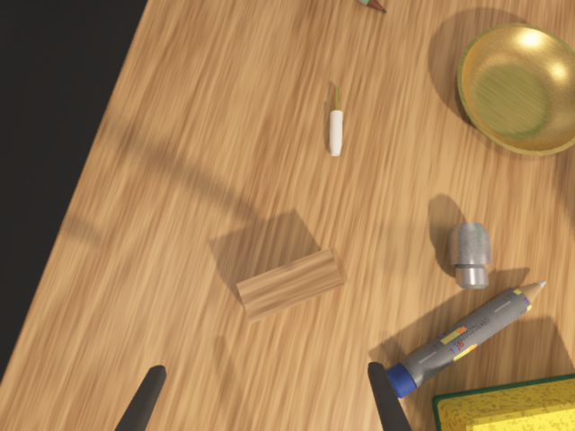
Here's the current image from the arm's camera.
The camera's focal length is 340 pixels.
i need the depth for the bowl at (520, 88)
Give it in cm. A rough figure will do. 24 centimeters.
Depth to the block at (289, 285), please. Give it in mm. 182 millimeters.
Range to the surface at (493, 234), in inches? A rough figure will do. 9 inches.
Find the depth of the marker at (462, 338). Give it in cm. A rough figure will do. 19 centimeters.
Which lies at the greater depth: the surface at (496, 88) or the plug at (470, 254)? The surface at (496, 88).
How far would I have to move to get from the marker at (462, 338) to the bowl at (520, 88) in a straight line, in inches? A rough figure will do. 7 inches.
